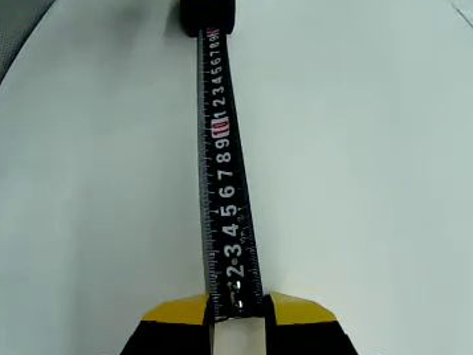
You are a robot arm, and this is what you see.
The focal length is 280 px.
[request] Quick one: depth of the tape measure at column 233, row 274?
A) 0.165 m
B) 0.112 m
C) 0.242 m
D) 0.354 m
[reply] B
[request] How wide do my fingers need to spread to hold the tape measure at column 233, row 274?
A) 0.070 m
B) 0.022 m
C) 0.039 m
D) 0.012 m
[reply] B
